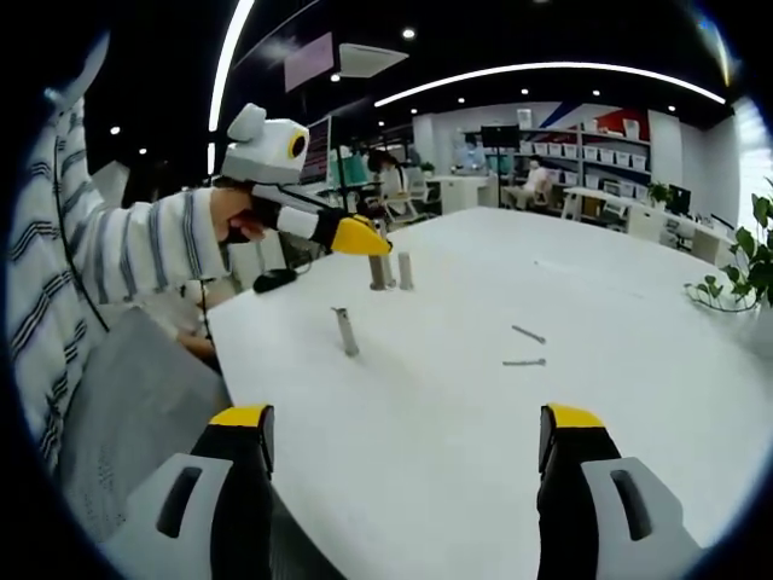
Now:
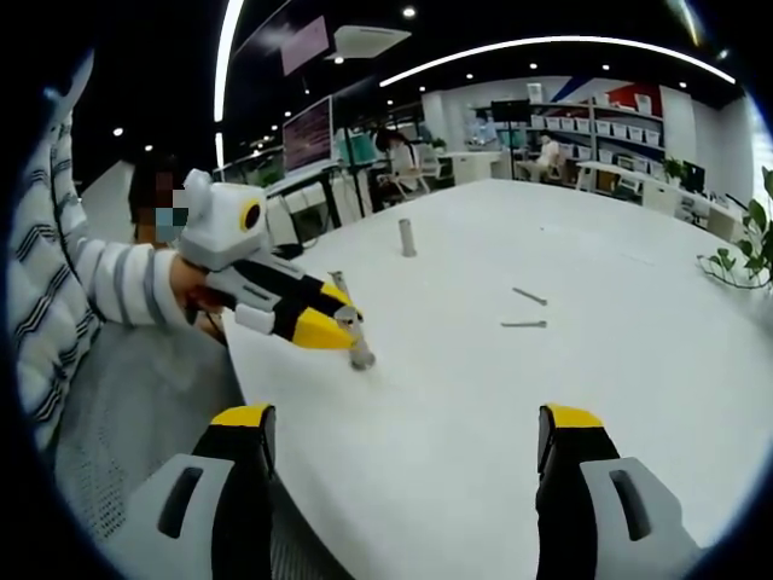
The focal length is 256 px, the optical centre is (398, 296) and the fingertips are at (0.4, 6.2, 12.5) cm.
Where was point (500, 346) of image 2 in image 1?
[500, 383]
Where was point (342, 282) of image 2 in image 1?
[346, 318]
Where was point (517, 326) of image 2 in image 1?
[517, 365]
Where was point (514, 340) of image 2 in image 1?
[514, 378]
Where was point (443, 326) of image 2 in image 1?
[446, 365]
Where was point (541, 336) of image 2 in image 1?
[540, 373]
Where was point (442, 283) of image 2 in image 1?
[442, 320]
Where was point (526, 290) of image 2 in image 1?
[524, 328]
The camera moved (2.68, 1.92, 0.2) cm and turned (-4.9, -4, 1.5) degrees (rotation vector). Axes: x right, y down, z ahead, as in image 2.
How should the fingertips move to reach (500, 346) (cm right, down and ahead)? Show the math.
Same point in image 1: (500, 383)
Lens distortion: too large to triangulate
Depth by eye ≈ 24.0 cm
Right of the camera ≈ 10.2 cm
Down from the camera ≈ 5.0 cm
Offset = (right, down, depth) - fingertips = (10.2, 5.0, 24.0) - (0.4, 6.2, 12.5) = (9.8, -1.2, 11.5) cm
Would the fingertips close on that exact spot? no
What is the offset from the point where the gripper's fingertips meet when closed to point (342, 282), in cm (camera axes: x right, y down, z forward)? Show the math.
Same point in image 1: (346, 318)
Lens distortion: small
Corrected for the turn = (346, 318) rotated by (4.9, 4, -1.5) degrees = (365, 297)
Disparity in x = 365 - 342 = 23 px
Pixels from centre = 365 - 398 = -33 px
Depth = (focal length * move right - pixels from centre * move ahead) / disparity = (256 * 2.68 - (-33) * 0.2) / 23 = (686.08 - (-6.6)) / 23 = 692.68 / 23 = 30.1 cm
Right of the camera = (x - centre x) * depth / focal length = (342 - 398) * 30.1 / 256 = -6.6 cm
Down from the camera = (y - centre y) * depth / focal length = (282 - 296) * 30.1 / 256 = -1.6 cm
Offset = (right, down, depth) - fingertips = (-6.6, -1.6, 30.1) - (0.4, 6.2, 12.5) = (-7.0, -7.8, 17.6) cm
Would the fingertips close on that exact spot? no
